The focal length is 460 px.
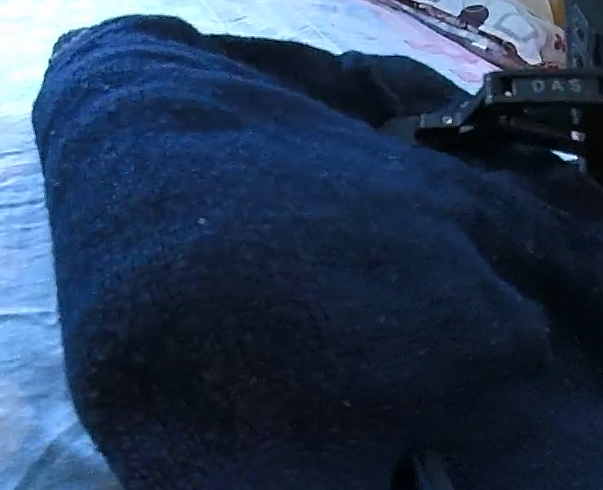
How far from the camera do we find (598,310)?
13.2cm

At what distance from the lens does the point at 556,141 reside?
188 mm

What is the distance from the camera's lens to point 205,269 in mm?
92

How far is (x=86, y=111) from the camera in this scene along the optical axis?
0.136 metres

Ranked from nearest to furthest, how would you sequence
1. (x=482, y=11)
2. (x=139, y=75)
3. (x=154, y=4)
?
(x=139, y=75) < (x=154, y=4) < (x=482, y=11)

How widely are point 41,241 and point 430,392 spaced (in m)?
0.157

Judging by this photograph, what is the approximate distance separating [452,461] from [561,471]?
1.52 inches

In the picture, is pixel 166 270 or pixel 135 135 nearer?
pixel 166 270

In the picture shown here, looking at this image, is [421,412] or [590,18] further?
[590,18]

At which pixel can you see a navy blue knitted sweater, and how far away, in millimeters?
(288, 298), 96 millimeters

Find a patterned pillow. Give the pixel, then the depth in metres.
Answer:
(460, 10), 0.925 metres

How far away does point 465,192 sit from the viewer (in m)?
0.148

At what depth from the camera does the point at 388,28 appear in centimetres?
75.6

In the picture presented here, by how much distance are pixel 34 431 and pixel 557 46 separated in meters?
1.068

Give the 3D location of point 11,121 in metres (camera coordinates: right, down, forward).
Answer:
(-0.178, -0.087, 0.240)

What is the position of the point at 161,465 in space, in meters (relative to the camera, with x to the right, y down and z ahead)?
(-0.028, 0.042, 0.079)

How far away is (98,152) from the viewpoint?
0.402 ft

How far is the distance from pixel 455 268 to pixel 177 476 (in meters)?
0.088

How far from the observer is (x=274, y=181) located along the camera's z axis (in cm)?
11.6
